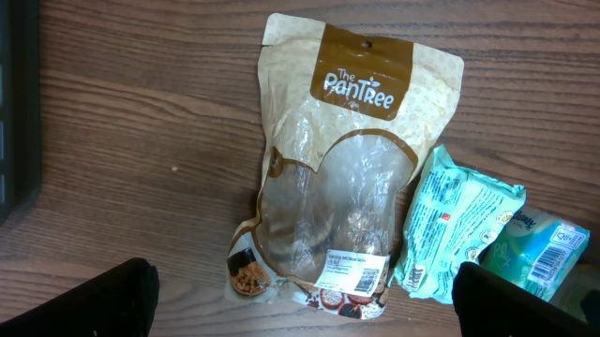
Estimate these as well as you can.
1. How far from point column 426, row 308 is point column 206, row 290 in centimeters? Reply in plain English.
Straight-line distance, point column 206, row 290 to point column 426, row 308: 19.9 centimetres.
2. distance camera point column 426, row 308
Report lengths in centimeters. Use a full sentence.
Measured from the camera, point column 426, row 308 is 27.5 centimetres away.
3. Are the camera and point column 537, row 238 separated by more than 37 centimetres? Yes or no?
no
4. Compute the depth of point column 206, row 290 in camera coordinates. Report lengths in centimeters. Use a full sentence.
Point column 206, row 290 lies at roughly 27.1 centimetres from the camera.
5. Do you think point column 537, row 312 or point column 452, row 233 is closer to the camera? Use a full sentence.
Measured from the camera, the closer of point column 537, row 312 and point column 452, row 233 is point column 537, row 312.
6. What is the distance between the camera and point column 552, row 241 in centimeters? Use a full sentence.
Measured from the camera, point column 552, row 241 is 21.1 centimetres away.
